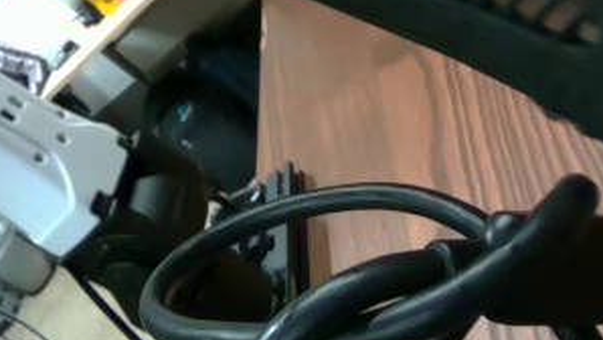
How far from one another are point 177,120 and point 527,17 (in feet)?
7.250

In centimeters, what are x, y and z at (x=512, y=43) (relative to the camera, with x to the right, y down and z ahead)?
(3.2, -2.0, 10.4)

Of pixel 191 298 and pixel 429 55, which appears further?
pixel 429 55

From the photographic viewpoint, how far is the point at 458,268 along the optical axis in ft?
0.308

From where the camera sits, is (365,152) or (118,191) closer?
(118,191)

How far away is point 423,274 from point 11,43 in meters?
2.763

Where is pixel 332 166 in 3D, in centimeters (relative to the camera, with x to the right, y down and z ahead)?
(2.4, -0.3, 53.2)

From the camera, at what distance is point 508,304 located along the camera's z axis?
96 mm

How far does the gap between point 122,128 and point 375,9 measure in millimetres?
2591

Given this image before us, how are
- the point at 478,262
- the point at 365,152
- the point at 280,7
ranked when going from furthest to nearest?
1. the point at 280,7
2. the point at 365,152
3. the point at 478,262

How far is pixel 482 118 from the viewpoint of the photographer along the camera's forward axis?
442 millimetres

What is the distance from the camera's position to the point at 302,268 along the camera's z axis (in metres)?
0.468

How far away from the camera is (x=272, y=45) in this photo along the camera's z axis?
2.525 ft

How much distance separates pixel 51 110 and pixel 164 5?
6.803 ft

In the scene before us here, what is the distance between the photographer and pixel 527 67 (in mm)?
103

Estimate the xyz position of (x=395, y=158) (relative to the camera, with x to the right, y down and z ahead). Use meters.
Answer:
(0.066, -0.008, 0.480)

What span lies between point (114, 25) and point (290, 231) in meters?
1.760

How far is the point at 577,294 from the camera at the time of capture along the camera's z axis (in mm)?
101

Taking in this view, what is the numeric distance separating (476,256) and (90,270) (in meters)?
0.279

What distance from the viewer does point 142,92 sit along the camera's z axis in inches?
100.57

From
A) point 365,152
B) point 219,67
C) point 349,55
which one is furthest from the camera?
point 219,67

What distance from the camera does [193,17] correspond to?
2342 mm
